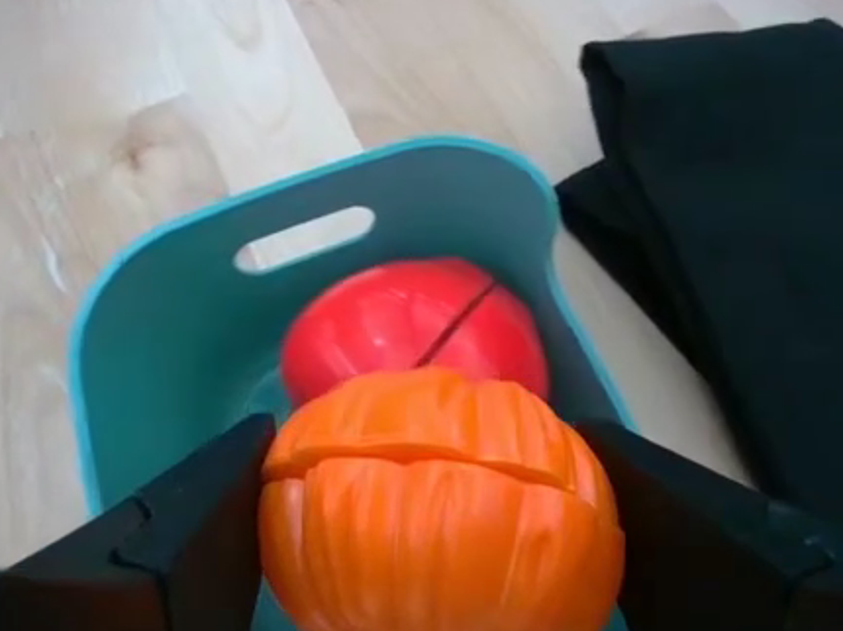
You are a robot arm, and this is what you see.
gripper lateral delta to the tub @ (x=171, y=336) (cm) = left: 5.7
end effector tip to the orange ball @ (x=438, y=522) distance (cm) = 3.5
